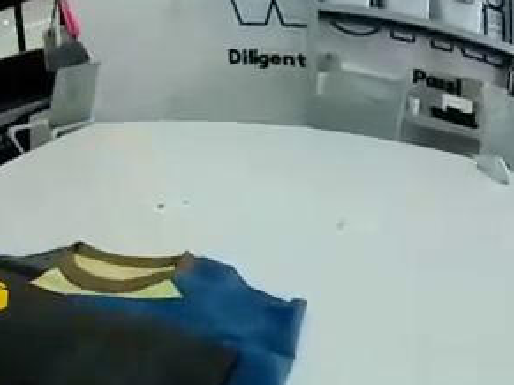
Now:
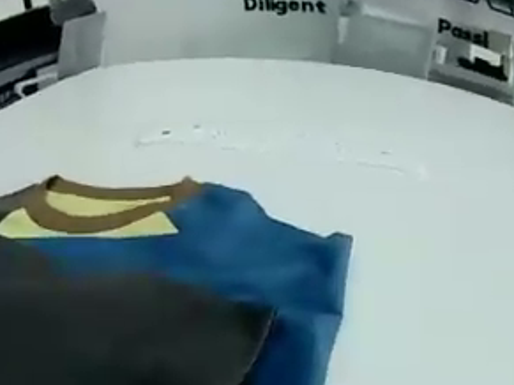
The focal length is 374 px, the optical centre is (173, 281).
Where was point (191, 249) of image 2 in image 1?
[193, 309]
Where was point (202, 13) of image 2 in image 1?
[188, 65]
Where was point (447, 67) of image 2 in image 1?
[420, 118]
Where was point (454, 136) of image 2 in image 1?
[408, 202]
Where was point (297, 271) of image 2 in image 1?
[265, 325]
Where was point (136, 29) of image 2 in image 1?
[125, 79]
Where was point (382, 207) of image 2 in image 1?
[333, 274]
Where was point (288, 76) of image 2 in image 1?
[267, 145]
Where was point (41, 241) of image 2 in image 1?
[79, 296]
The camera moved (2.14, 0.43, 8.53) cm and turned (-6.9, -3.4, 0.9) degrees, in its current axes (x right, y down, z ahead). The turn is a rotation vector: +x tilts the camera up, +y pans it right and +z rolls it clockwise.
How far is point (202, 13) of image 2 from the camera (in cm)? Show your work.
In image 1: (188, 65)
Lens distortion: too large to triangulate
Depth ~ 201.5 cm
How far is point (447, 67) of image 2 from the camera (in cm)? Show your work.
In image 1: (420, 118)
Lens distortion: too large to triangulate
Depth ~ 123.3 cm
